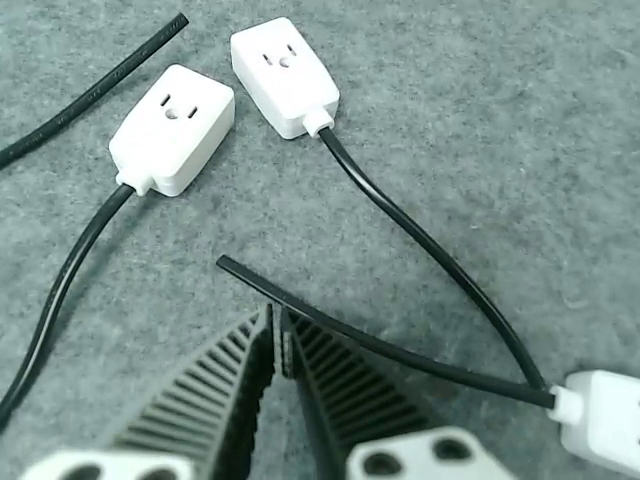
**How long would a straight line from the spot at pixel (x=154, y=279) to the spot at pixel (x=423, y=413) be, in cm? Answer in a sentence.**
The spot at pixel (x=154, y=279) and the spot at pixel (x=423, y=413) sit about 11.4 cm from each other.

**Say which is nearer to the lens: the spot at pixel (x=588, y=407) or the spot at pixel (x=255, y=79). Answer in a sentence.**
Of the spot at pixel (x=588, y=407) and the spot at pixel (x=255, y=79), the camera is closer to the spot at pixel (x=588, y=407).

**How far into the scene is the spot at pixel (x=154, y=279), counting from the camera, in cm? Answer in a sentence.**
The spot at pixel (x=154, y=279) is at a depth of 16.4 cm.

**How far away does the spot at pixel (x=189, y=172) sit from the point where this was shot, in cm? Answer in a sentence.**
Seen from the camera, the spot at pixel (x=189, y=172) lies at a depth of 17.1 cm.

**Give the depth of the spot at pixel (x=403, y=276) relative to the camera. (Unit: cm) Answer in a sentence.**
The camera sees the spot at pixel (x=403, y=276) at a depth of 17.6 cm.

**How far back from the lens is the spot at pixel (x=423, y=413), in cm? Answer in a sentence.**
The z-distance from the camera to the spot at pixel (x=423, y=413) is 8.5 cm.

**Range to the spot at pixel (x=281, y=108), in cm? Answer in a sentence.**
The distance between the lens and the spot at pixel (x=281, y=108) is 17.9 cm.

